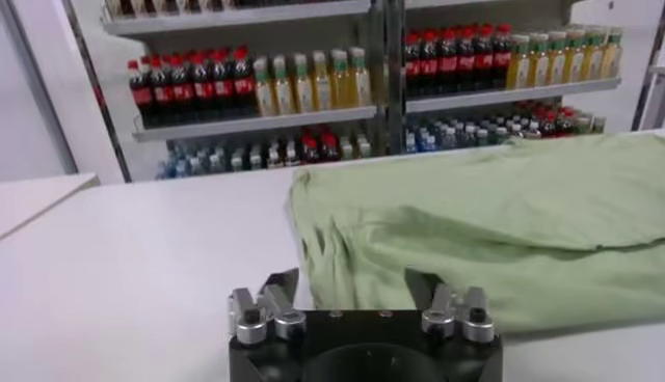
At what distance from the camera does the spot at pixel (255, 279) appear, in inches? 10.9 inches.
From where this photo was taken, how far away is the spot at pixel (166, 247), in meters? 0.333 meters.
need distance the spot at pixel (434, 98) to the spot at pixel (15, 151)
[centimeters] 209.5 centimeters.
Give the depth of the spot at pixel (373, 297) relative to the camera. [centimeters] 25.9 centimeters.
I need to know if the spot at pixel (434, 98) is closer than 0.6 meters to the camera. No.
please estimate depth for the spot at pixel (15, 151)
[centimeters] 176.7 centimeters.
